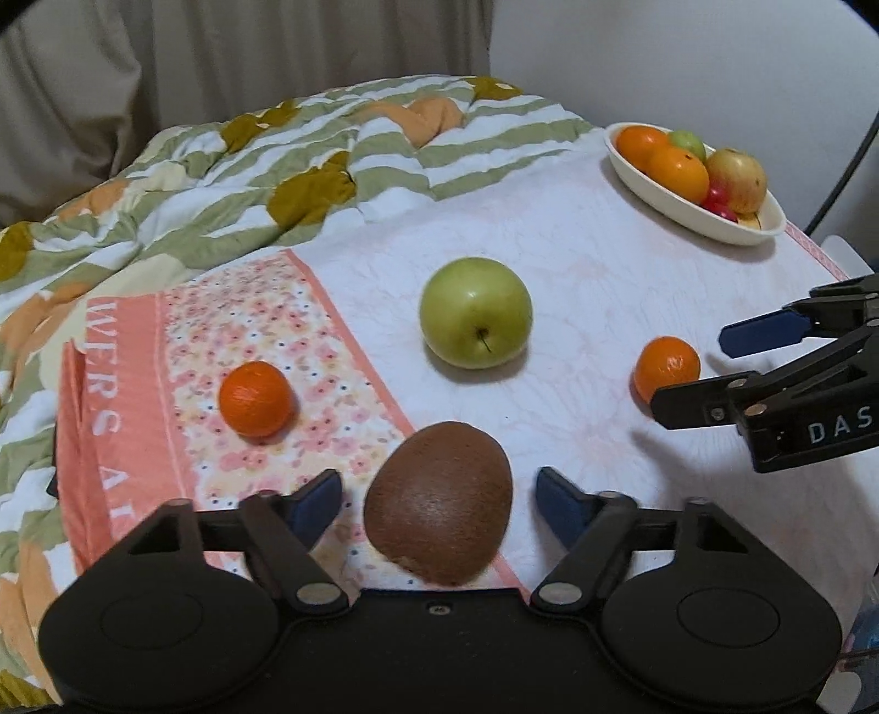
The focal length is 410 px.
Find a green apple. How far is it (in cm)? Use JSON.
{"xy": [474, 311], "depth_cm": 17.5}
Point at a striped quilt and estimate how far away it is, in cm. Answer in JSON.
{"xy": [294, 172], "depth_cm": 65.5}
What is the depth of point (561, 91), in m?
0.96
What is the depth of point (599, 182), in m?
0.32
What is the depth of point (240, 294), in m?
0.25
